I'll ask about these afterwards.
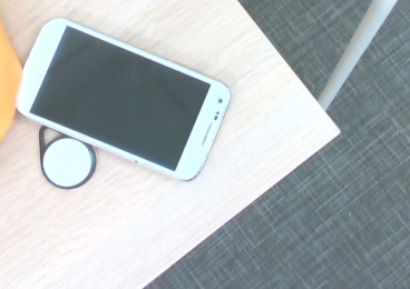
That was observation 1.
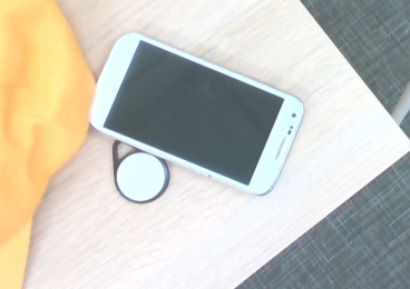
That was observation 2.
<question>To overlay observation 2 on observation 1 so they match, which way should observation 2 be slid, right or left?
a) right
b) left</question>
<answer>b</answer>
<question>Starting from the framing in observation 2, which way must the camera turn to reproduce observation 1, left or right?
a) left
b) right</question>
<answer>b</answer>
